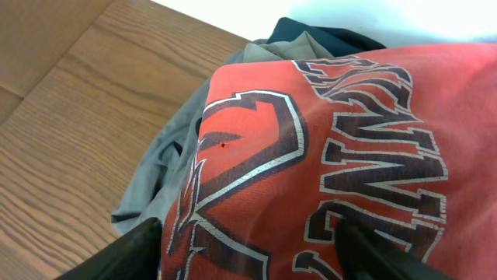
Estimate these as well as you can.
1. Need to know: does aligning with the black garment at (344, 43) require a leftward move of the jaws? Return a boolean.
False
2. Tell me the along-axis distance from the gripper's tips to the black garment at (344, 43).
18.4 cm or so.
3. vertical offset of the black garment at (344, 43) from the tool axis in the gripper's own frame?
Move the gripper 5.0 cm up.
